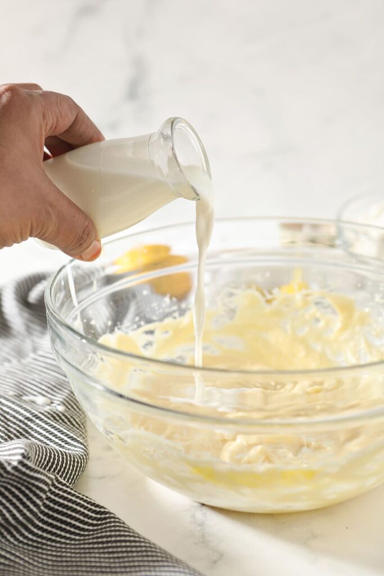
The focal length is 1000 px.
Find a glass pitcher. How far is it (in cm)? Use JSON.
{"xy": [131, 175], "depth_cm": 66.3}
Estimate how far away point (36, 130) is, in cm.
65.0
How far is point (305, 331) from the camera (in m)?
0.858
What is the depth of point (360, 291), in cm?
83.0
